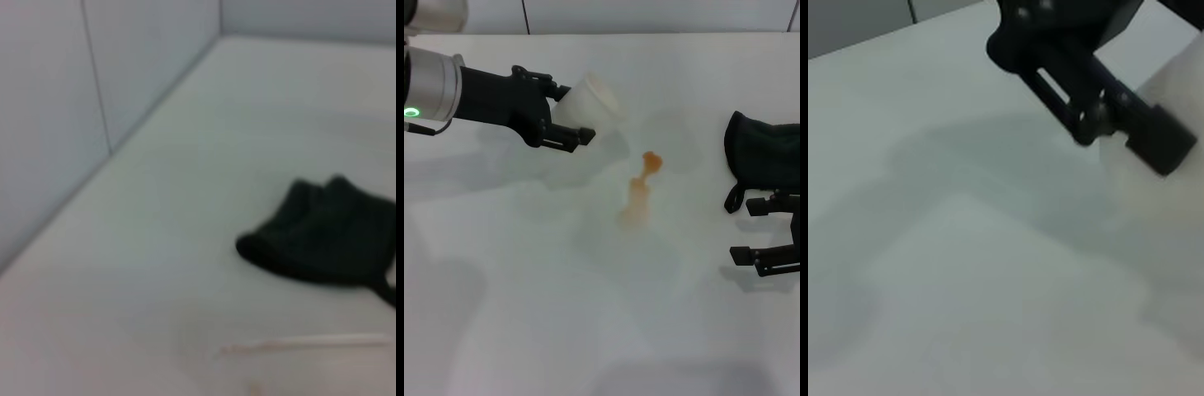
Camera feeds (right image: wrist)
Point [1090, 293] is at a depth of 0.448 metres.
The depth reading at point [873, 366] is 0.430 metres.
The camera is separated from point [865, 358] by 0.437 metres.
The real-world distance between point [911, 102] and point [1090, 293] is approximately 0.279 metres.
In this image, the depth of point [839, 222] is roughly 0.549 metres.
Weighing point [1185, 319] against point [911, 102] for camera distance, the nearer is point [1185, 319].
